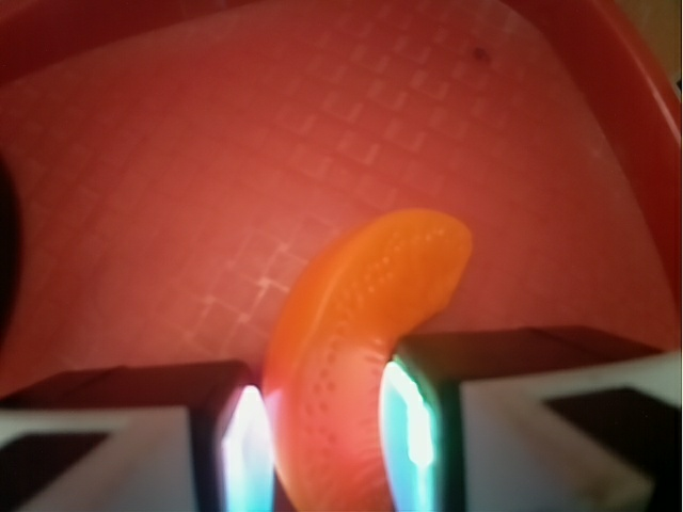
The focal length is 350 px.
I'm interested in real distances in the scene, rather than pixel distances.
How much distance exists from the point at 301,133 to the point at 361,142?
14 millimetres

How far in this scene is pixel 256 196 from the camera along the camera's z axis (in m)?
0.08

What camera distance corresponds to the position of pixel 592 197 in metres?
0.08

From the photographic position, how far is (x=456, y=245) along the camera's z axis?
0.07m

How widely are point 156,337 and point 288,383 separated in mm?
29

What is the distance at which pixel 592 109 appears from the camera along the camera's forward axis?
3.39 inches

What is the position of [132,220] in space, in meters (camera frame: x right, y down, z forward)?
(-0.041, -0.009, 0.074)

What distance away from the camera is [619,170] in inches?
3.30

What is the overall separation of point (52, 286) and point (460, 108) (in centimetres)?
10.1

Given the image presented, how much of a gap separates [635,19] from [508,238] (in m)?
0.07

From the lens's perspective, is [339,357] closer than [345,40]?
Yes

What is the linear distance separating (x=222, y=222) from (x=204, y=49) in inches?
1.83

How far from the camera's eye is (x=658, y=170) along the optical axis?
0.252 feet

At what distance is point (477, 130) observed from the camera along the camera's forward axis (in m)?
0.08

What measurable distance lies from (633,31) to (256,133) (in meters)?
0.10

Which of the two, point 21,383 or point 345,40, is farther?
point 345,40

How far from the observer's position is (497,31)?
0.298 ft

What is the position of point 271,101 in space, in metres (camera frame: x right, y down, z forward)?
(-0.012, -0.038, 0.082)

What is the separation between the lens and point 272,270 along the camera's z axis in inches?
2.89

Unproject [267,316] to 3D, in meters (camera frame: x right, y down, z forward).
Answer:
(-0.012, 0.011, 0.071)
